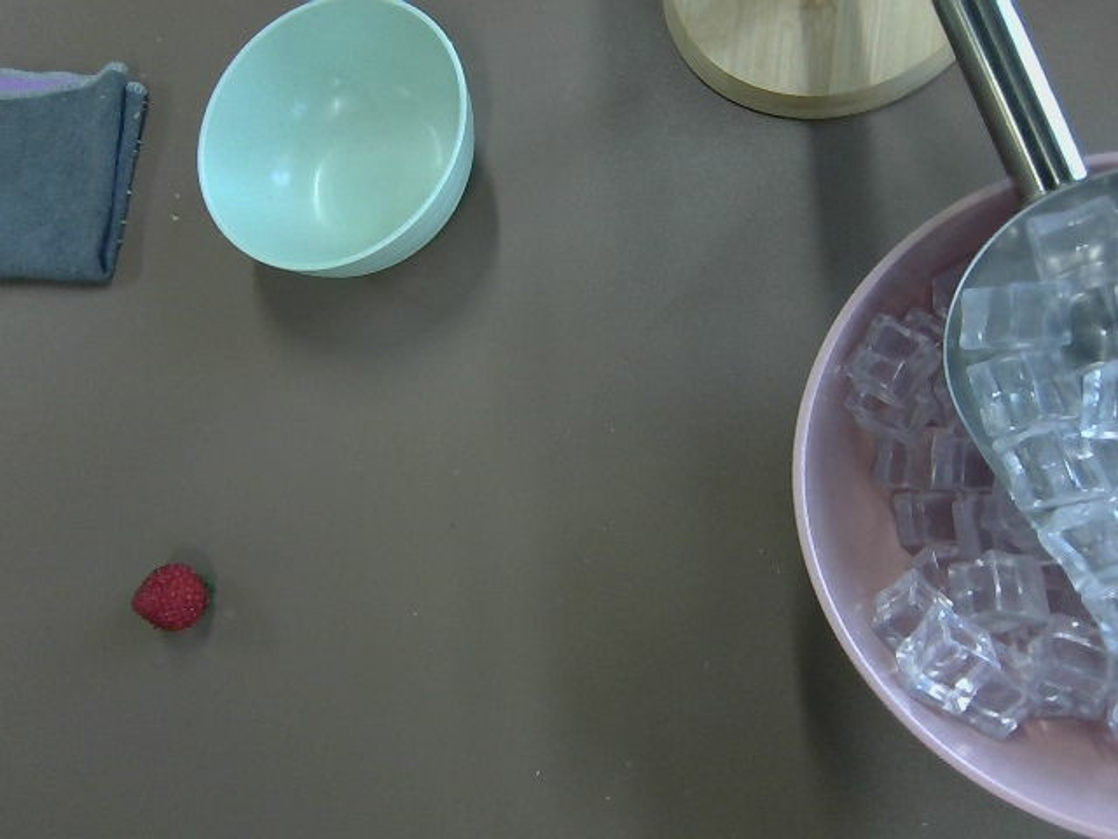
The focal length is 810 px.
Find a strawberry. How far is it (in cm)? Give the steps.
Pixel: (172, 598)
Edge pixels: (149, 575), (195, 621)
Apparent size = √((195 - 149)² + (621 - 575)²) = 65 px
True size ≈ 3.0 cm
Depth = focal length · true size / apparent size = 810 · 3.0 / 65 = 37.4 cm
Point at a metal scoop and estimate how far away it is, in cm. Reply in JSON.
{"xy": [987, 35], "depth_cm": 22.8}
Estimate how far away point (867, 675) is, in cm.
23.5
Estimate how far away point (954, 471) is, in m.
0.291
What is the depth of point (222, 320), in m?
0.428
